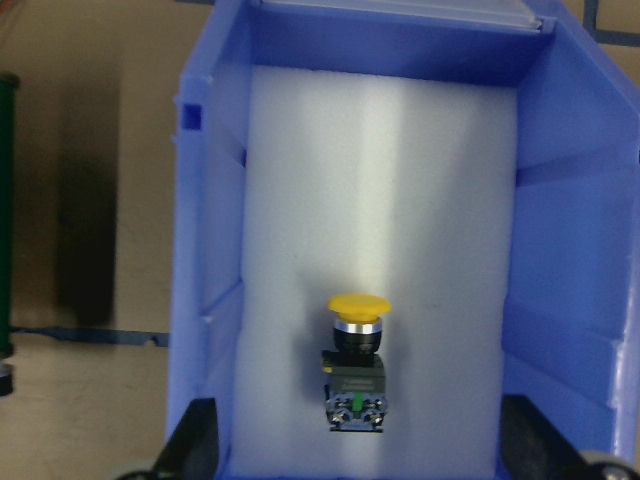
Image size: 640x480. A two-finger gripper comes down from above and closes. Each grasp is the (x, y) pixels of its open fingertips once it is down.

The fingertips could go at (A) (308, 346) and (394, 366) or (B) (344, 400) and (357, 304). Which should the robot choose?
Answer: A

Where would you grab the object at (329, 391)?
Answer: [[304, 351], [395, 359]]

